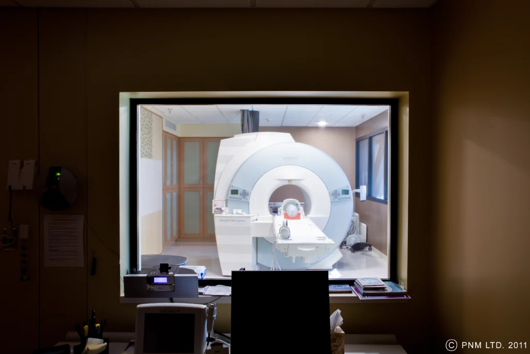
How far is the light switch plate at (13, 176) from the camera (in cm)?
168.8
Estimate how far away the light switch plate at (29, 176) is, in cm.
168.8
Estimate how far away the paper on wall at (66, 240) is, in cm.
172.8
